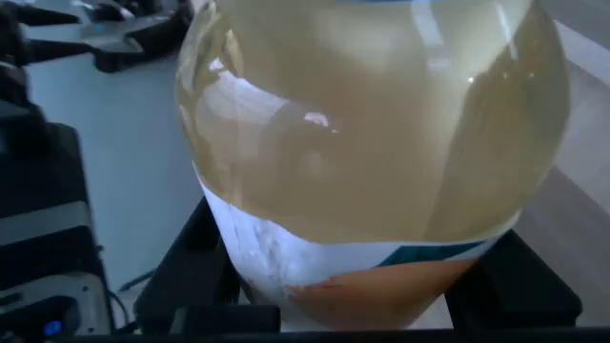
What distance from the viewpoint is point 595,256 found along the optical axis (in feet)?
1.480

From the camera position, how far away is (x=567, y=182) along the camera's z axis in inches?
20.74

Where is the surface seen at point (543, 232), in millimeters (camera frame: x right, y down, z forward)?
(370, 97, 475)

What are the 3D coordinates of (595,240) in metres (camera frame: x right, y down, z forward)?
(0.442, 0.108, 0.467)

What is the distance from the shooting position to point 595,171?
1.574 ft

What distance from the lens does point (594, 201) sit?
49.5cm

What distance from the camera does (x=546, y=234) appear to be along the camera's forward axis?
47.2 centimetres

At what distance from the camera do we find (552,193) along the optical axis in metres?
0.519

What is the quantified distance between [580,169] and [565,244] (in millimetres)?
131

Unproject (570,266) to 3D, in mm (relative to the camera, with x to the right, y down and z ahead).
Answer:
(383, 140, 442)

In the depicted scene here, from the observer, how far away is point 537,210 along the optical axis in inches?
19.61

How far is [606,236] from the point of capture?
1.541 ft

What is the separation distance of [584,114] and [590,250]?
8.02 inches

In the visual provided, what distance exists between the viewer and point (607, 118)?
44.5 cm
